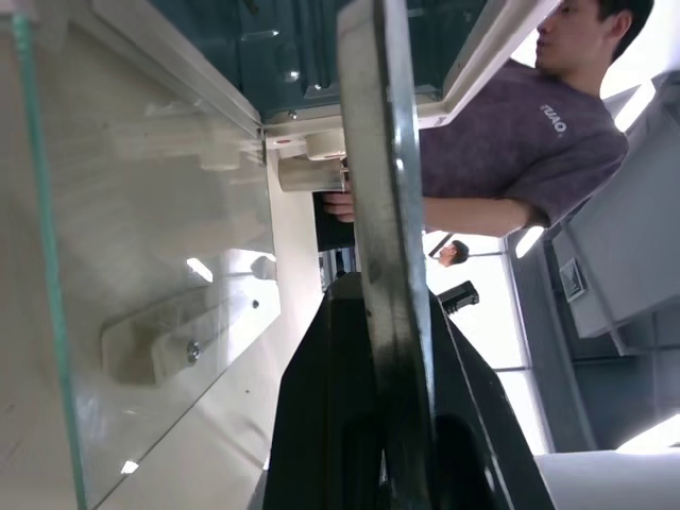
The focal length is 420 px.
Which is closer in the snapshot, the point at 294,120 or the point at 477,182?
the point at 294,120

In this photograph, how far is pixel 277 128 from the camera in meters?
0.360

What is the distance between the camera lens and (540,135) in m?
0.868

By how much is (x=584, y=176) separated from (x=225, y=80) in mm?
811

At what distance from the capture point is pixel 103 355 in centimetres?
15.6

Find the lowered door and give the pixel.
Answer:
(159, 266)

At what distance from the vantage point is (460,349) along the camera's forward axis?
0.229ft

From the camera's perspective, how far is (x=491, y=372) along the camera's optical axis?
0.223 ft

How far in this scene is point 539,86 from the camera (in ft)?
2.960

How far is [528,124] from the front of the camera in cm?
87.2

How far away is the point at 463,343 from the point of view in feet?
0.232

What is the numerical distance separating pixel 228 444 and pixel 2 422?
0.526 feet

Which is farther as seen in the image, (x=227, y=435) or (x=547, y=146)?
(x=547, y=146)

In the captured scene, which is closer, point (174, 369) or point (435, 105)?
point (174, 369)

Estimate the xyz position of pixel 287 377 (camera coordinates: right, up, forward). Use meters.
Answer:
(-0.008, -0.019, 0.066)

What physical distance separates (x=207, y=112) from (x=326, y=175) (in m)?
0.290

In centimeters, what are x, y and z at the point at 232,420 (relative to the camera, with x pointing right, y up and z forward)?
(-6.9, -10.4, 26.5)

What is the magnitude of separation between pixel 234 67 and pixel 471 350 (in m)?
0.289
